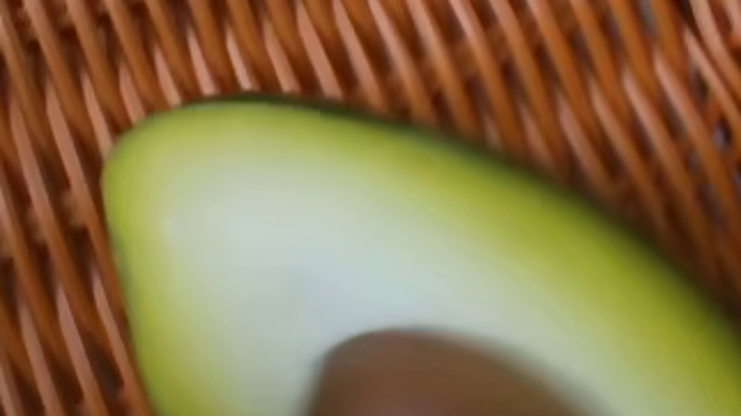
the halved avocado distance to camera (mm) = 146
